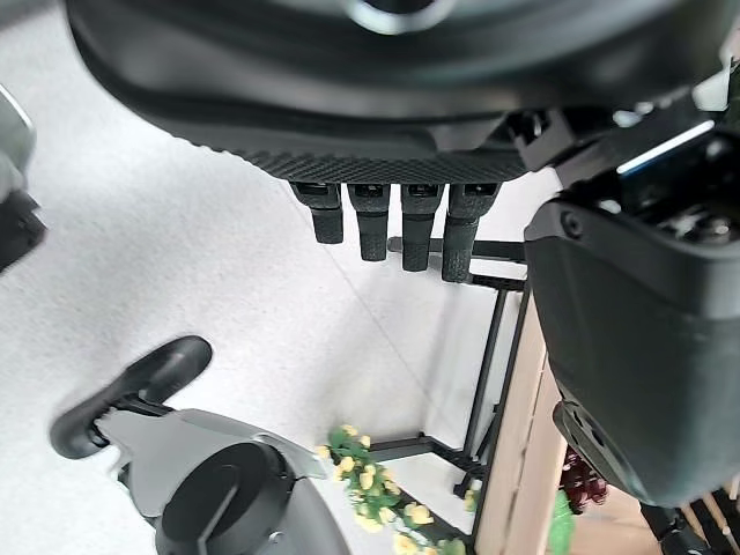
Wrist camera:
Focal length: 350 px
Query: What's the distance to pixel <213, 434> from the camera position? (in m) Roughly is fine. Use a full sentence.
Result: The depth of pixel <213, 434> is 0.29 m.
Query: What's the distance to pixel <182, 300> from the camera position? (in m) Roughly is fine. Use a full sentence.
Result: The depth of pixel <182, 300> is 0.50 m.
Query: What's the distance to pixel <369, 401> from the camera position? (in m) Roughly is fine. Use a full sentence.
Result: The depth of pixel <369, 401> is 0.71 m.
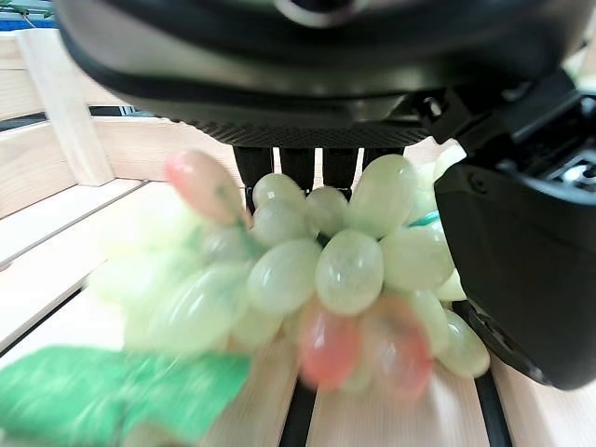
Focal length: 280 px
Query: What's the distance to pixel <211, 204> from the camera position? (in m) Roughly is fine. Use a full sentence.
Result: The depth of pixel <211, 204> is 0.10 m.
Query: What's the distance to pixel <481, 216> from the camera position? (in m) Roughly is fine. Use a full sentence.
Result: The depth of pixel <481, 216> is 0.06 m.
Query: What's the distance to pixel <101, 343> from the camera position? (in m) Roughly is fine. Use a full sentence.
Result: The depth of pixel <101, 343> is 0.12 m.
